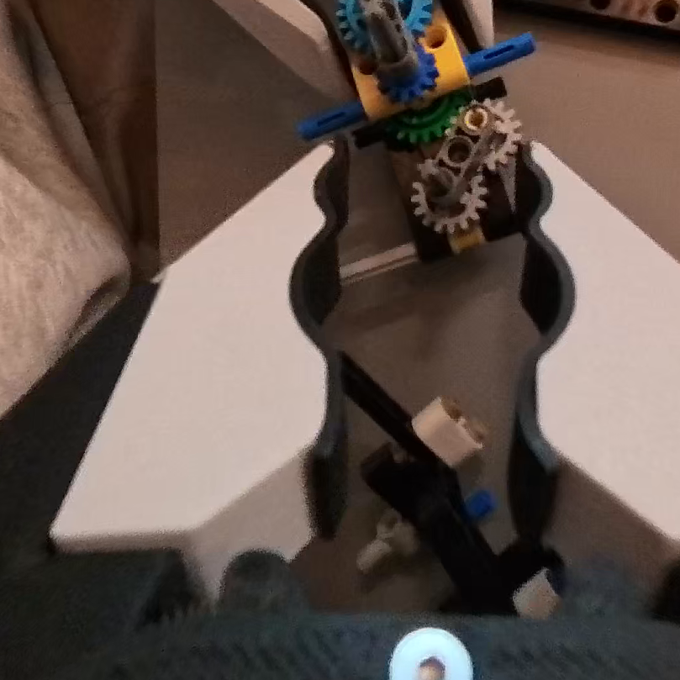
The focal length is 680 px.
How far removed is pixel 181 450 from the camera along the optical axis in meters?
0.077

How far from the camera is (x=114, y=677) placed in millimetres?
58

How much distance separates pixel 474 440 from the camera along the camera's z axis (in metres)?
0.154

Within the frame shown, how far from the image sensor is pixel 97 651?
6.4 centimetres

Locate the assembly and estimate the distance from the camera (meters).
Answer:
(454, 185), 0.140 meters

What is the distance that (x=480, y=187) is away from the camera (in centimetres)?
14.3

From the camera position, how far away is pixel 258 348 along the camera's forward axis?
0.285 ft

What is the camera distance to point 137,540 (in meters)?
0.071

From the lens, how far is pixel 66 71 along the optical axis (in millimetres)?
273
